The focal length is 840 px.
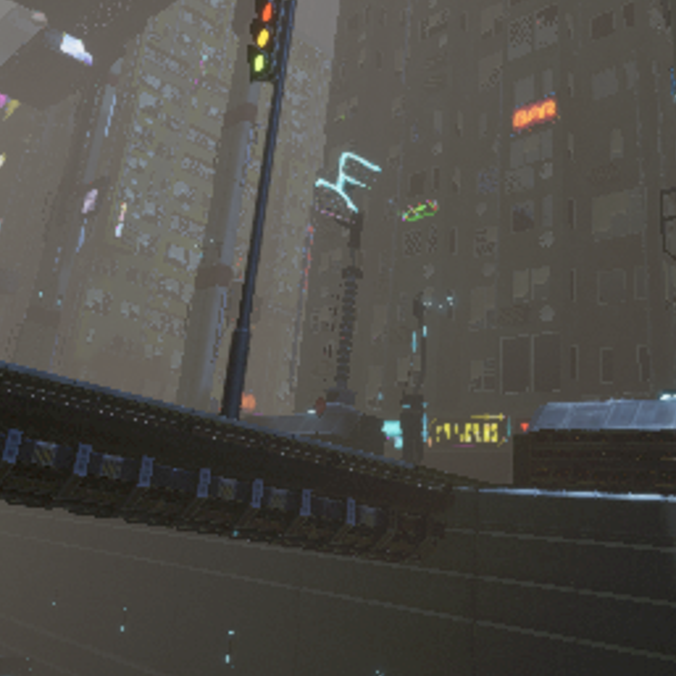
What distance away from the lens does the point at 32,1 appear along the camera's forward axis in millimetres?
51670

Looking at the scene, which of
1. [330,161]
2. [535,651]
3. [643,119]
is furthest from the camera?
[330,161]

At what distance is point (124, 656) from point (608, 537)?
19.1m

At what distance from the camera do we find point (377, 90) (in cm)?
4515

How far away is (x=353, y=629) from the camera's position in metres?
23.5

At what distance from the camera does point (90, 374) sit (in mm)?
67680

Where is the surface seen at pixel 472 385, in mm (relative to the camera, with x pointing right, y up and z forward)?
(5528, -1682, 37199)

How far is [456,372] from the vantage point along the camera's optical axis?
37.5 meters

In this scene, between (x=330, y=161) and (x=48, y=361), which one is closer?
(x=330, y=161)

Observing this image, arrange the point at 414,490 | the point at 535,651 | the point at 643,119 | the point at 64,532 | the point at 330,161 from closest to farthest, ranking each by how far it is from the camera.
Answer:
the point at 535,651 → the point at 414,490 → the point at 643,119 → the point at 64,532 → the point at 330,161

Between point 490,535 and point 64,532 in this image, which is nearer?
point 490,535

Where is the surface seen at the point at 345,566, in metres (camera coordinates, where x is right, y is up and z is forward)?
(0.09, -5.83, 24.18)

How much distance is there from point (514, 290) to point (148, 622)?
18157mm

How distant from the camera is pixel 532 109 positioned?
1407 inches

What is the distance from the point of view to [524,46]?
122 ft

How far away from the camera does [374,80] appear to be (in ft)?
148

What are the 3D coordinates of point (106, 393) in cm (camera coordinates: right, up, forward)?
(-411, -89, 1501)

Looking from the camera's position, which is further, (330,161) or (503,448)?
(330,161)

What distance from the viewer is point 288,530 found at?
18876mm

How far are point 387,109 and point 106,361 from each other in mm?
35185

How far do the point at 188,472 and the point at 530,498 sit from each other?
8079 mm

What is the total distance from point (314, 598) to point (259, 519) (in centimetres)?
720

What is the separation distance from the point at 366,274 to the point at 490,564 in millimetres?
23685
